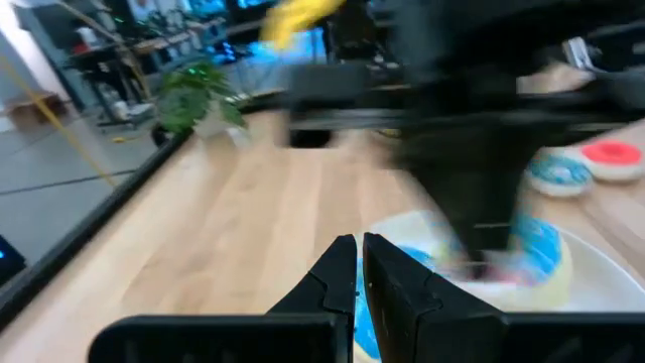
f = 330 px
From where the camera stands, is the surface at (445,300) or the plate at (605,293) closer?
surface at (445,300)
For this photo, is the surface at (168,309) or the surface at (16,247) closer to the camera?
surface at (168,309)
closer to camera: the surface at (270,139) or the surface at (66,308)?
surface at (66,308)
